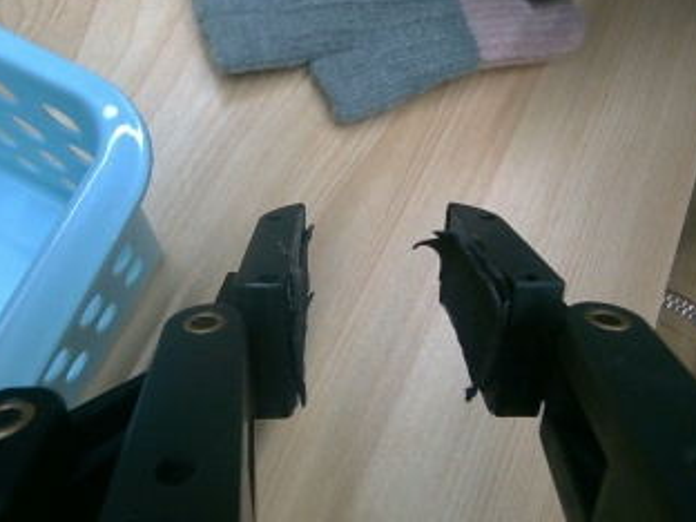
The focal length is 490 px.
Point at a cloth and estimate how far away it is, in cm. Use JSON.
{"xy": [384, 41], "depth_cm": 19.9}
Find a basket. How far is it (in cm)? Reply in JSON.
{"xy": [16, 248], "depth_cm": 15.6}
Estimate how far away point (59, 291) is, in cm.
7.9
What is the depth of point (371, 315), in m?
0.172
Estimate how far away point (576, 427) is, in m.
0.073
